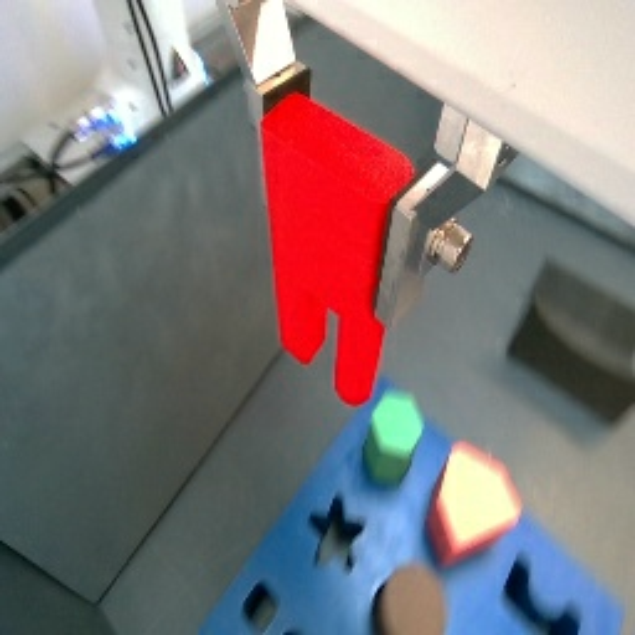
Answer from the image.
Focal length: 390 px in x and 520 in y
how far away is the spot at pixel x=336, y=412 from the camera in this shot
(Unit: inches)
Roughly 16.6 inches.
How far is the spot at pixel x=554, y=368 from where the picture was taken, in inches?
Close to 16.4 inches.
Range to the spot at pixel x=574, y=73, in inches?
About 2.4 inches.
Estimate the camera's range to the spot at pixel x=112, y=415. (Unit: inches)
13.6 inches or so.
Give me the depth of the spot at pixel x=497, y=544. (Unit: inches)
12.2 inches.
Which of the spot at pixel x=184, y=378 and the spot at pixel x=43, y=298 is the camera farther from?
The spot at pixel x=184, y=378 is deeper.
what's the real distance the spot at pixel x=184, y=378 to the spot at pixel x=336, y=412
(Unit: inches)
Close to 6.3 inches.
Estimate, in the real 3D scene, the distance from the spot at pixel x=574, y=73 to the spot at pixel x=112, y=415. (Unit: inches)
Around 14.6 inches.
